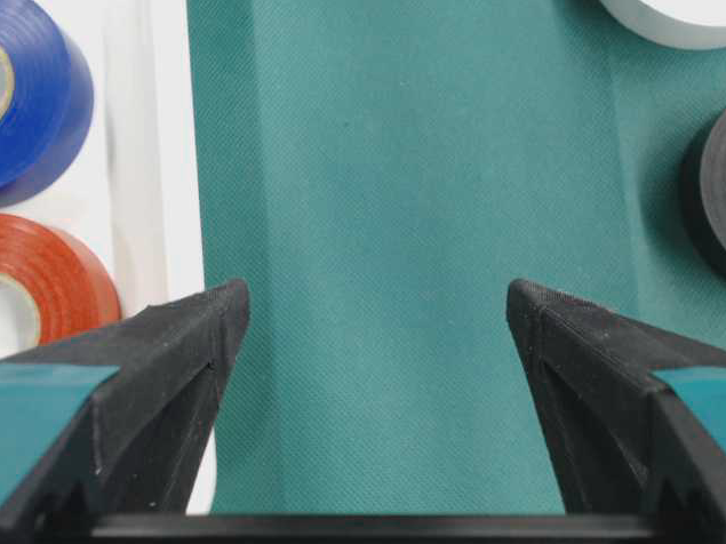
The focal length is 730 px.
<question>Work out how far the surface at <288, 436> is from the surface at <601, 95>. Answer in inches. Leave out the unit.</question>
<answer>6.1</answer>
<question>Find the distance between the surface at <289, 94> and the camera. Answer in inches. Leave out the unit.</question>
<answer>9.8</answer>
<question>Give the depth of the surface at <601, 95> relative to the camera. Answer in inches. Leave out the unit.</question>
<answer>9.7</answer>
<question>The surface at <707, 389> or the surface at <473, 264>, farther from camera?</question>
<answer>surface at <473, 264></answer>
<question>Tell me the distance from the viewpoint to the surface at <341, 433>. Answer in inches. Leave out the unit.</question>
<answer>9.2</answer>
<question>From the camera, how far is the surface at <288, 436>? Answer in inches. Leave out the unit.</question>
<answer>9.3</answer>
